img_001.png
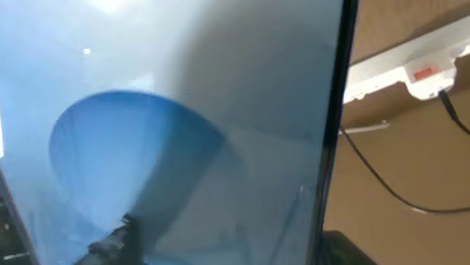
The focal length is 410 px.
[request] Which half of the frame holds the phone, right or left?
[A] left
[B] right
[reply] [A]
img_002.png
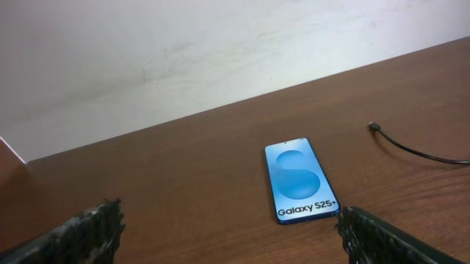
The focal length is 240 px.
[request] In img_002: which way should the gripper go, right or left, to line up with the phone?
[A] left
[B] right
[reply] [B]
